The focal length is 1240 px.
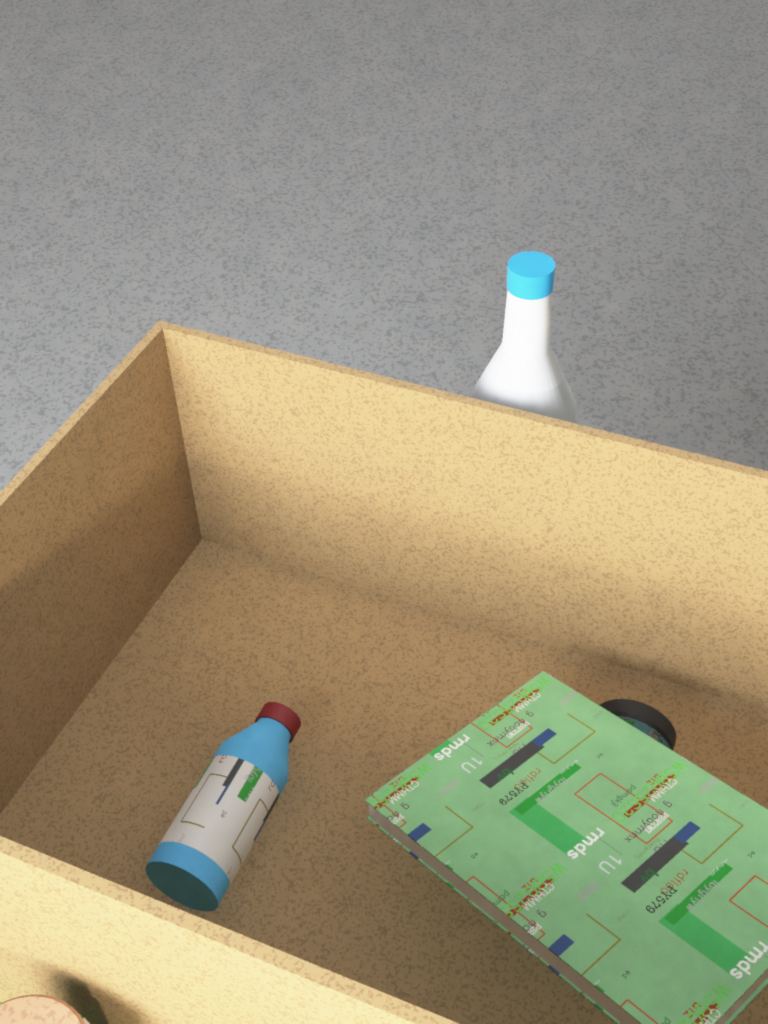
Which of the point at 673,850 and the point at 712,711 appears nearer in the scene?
the point at 673,850

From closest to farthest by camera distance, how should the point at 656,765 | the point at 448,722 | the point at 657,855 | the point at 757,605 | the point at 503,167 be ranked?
the point at 657,855 < the point at 656,765 < the point at 757,605 < the point at 448,722 < the point at 503,167

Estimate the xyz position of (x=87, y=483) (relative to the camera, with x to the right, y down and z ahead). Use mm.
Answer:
(-203, -19, 847)

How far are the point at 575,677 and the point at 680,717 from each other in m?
0.08

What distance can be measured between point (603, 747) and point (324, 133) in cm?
248.8

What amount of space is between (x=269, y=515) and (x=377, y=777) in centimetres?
23.2

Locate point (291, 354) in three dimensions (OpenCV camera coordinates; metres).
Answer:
(-0.064, -0.109, 0.860)

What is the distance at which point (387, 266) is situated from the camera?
2.60 meters

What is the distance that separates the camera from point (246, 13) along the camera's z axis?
3.54 m

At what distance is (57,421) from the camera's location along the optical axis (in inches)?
89.42

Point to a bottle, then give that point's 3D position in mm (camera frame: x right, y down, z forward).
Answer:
(225, 812), at (-101, 192, 793)

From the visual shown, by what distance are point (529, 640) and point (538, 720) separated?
140mm

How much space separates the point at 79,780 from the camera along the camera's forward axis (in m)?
0.87

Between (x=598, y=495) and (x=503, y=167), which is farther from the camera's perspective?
(x=503, y=167)

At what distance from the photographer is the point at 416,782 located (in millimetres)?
780

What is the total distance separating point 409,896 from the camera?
80.3 cm

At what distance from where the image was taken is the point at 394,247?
2654mm

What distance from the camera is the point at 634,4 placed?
3.51 metres
